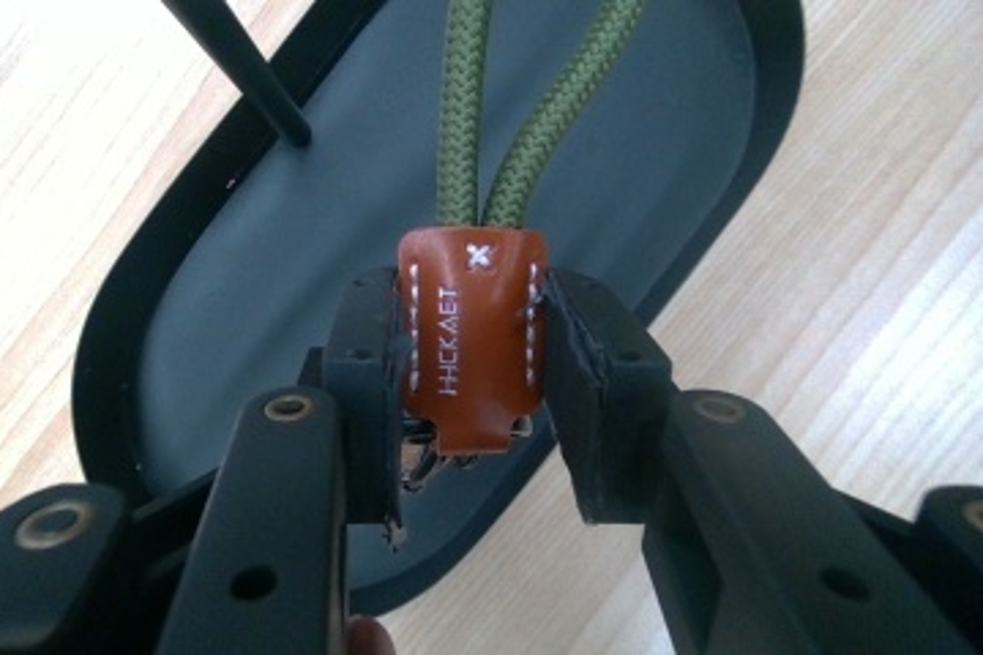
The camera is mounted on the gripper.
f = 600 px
What is the length of the red tag at its widest or tallest, whichever is longer?
a: 4 centimetres b: 7 centimetres
=> a
I'd like the distance from the camera to the dark oval tray.
a: 23 centimetres b: 33 centimetres
=> a
Before the grasp: does the red tag fit within a 3.6 centimetres grip aperture?
a: No b: Yes
=> b
What is the distance between the camera and the thin black rod?
a: 17 centimetres b: 5 centimetres c: 2 centimetres d: 9 centimetres
=> a
